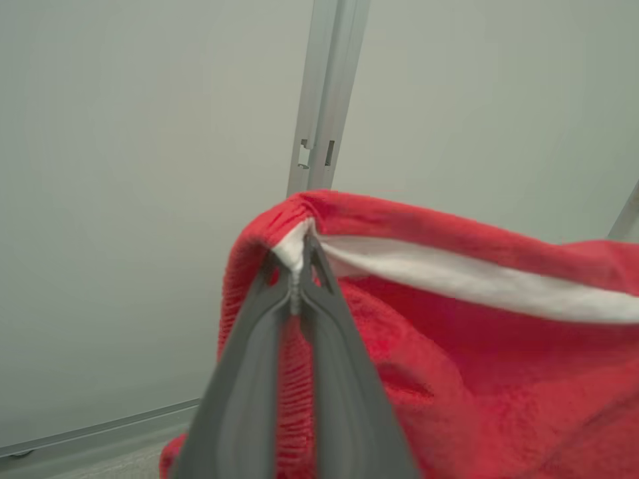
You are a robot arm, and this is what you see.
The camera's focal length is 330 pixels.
Question: Which sits further from the lens, the surface at (106, 140) or the surface at (473, 156)?
Answer: surface at (473, 156)

Question: Which sits further from the lens, the surface at (200, 57) or the surface at (301, 104)?
Answer: surface at (301, 104)

Question: Which sits further from the lens, the surface at (126, 202) or the surface at (598, 207)?
Answer: surface at (598, 207)

Question: The surface at (106, 140) to the surface at (473, 156), how far? Use cm. Leave out the unit.
Answer: 53.5

Question: Range to the surface at (85, 169)? Use cm. Leave out the unit.
Answer: 29.8

Question: Checking: how far is the surface at (126, 202) from the surface at (85, 169)? Use cm. Leave out the unit.
Answer: 5.0

